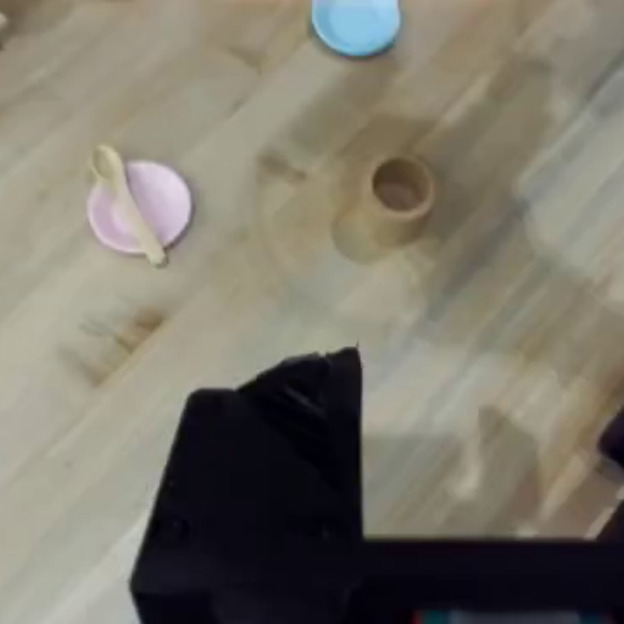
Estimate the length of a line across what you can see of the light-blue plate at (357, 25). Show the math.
Actual size ≈ 7.6 cm
Opposite edges: (314, 28), (399, 28)
Size in the image = 399 − 314 = 85 px
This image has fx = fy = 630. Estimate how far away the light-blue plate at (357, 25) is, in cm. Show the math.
Depth = focal length × actual size / size in the image = 630 × 7.6 / 85 = 56.3 cm
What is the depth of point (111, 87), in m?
0.54
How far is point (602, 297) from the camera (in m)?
0.53
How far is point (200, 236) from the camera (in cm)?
50.9
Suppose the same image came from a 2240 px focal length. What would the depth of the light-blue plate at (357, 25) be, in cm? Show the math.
Depth = focal length × actual size / size in the image = 2240 × 7.6 / 85 = 200.3 cm
